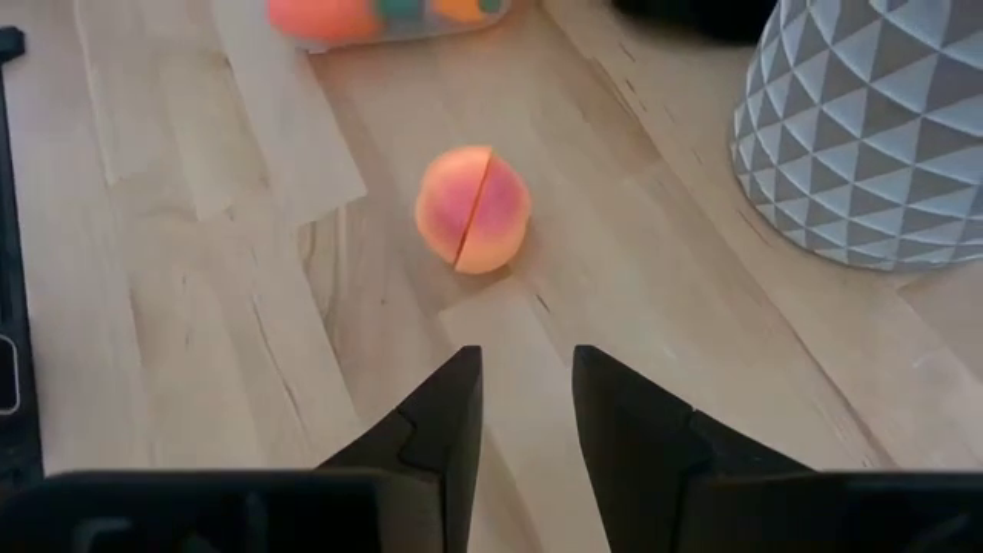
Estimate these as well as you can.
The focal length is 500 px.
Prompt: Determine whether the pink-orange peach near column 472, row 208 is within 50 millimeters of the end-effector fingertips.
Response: no

